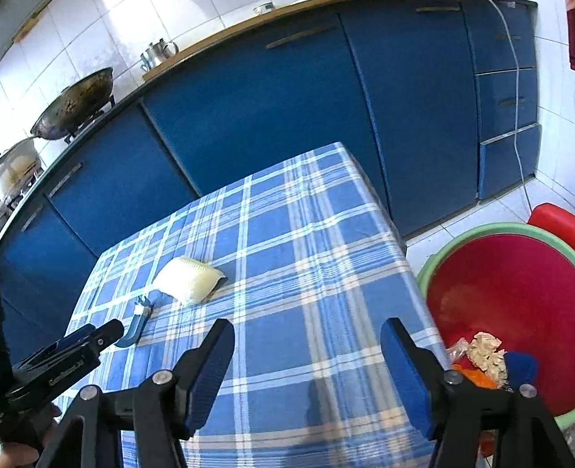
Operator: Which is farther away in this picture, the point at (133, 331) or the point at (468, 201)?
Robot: The point at (468, 201) is the farther one.
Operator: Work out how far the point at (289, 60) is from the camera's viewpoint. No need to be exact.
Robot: I'd say 506 mm.
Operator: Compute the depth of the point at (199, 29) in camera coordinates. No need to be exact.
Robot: I'd estimate 783 mm.
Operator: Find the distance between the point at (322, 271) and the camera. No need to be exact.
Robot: Somewhere near 243 mm.
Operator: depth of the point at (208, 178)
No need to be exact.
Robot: Somewhere near 631 mm.
